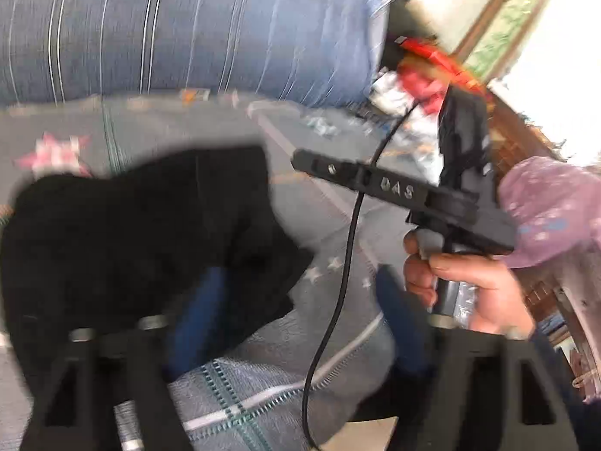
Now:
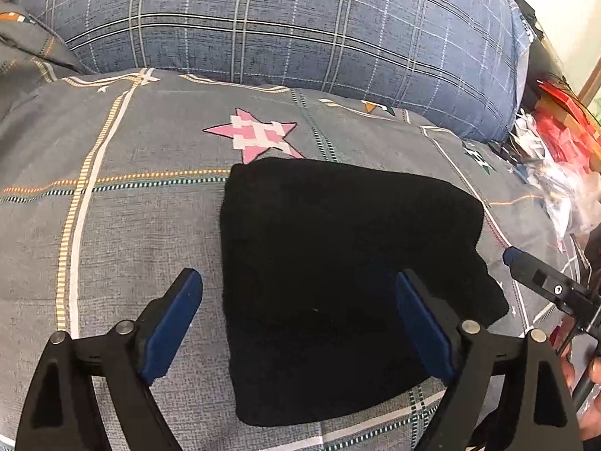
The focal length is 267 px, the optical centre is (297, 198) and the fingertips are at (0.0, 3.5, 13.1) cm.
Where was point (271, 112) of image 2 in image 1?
[73, 128]
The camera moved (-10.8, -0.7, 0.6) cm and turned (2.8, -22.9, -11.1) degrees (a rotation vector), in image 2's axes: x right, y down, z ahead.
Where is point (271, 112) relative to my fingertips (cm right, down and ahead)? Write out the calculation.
In image 1: (73, 128)
Lens distortion: too large to triangulate
Estimated depth ≈ 31.2 cm
Right of the camera ≈ -3.2 cm
Down from the camera ≈ -10.4 cm
From the fingertips = (right, down, depth) - fingertips = (-3.2, -10.4, 31.2) - (0.0, 3.5, 13.1) = (-3.2, -13.9, 18.1) cm
If I closed now, would that point be between the fingertips? no
